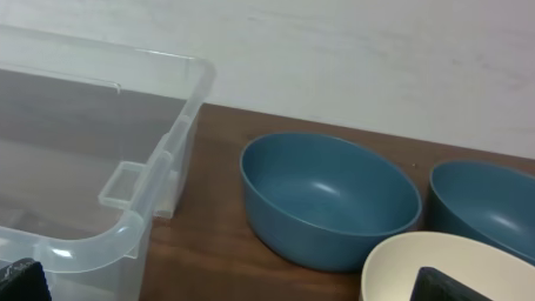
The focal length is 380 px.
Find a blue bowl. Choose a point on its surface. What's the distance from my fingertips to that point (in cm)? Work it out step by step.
Where the fingertips would meet: at (222, 296), depth ~ 9.5 cm
Blue bowl: at (333, 199), depth ~ 41.6 cm
Forward = object depth - fingertip depth = 41.6 - 9.5 = 32.1 cm
Right of the fingertips ~ 12.0 cm
Down from the fingertips ~ 1.2 cm
Straight-line distance = sqrt(forward**2 + right**2 + down**2) = sqrt(32.1**2 + 12.0**2 + 1.2**2) = 34.3 cm
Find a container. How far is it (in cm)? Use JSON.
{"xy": [24, 127], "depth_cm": 43.1}
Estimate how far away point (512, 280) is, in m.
0.284
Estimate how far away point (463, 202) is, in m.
0.428
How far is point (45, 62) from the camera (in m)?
0.396
